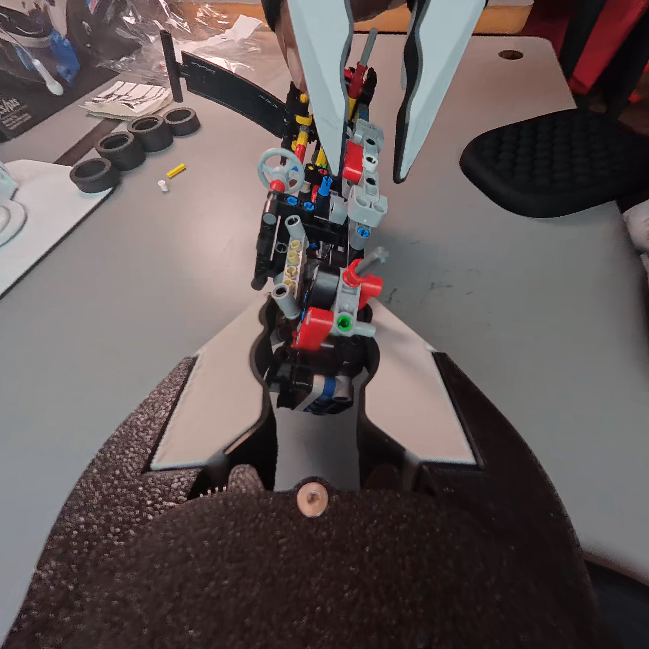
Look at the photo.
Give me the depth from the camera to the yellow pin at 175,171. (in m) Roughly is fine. about 0.30 meters
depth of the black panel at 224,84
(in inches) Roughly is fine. about 6 inches
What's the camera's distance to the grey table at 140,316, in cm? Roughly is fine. about 22 centimeters
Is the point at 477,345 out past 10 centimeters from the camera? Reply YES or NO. YES
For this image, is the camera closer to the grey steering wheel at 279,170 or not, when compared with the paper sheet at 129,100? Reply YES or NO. YES
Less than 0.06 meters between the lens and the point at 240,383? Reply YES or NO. NO
